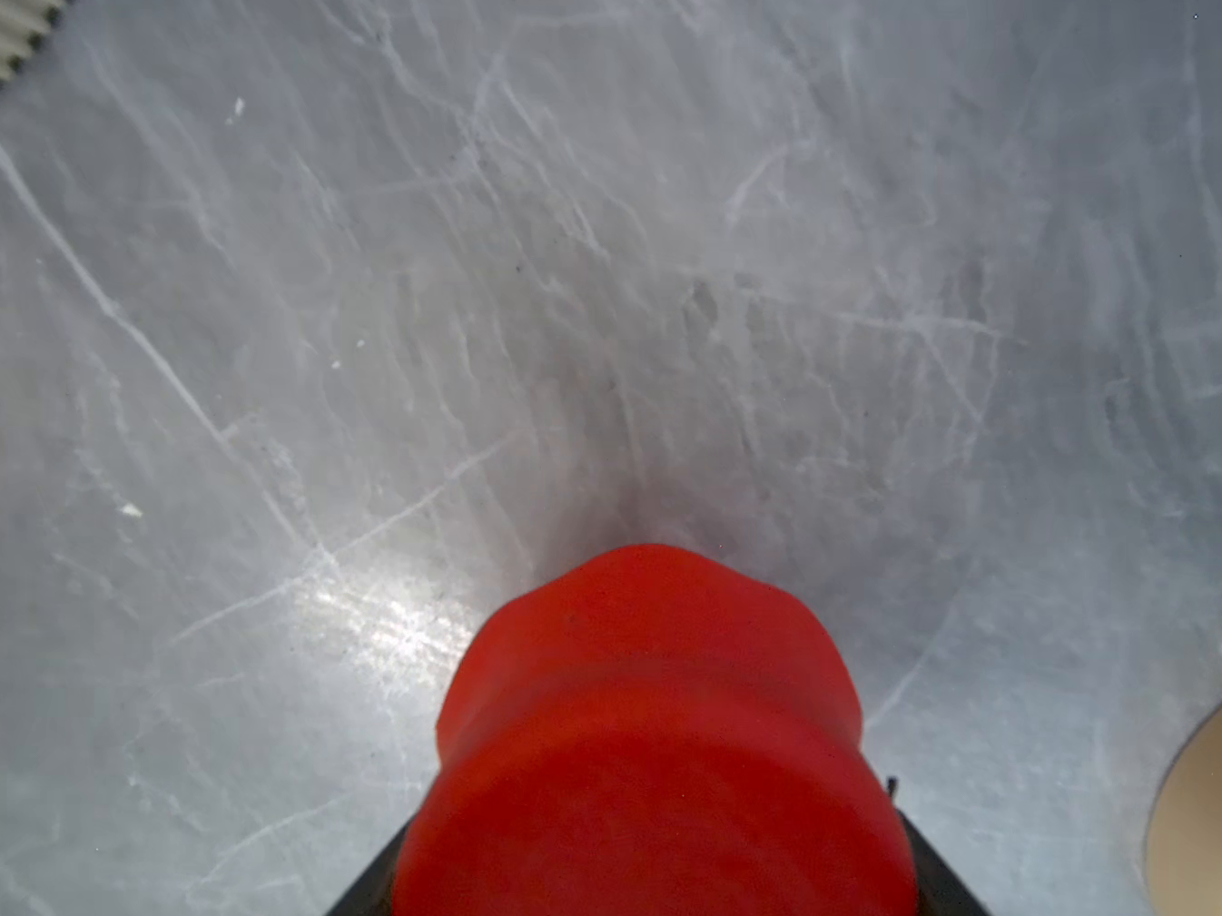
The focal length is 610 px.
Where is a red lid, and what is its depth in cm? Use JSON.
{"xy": [655, 812], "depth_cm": 6.1}
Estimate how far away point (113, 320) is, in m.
0.11
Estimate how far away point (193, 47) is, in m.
0.10
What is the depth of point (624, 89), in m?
0.10
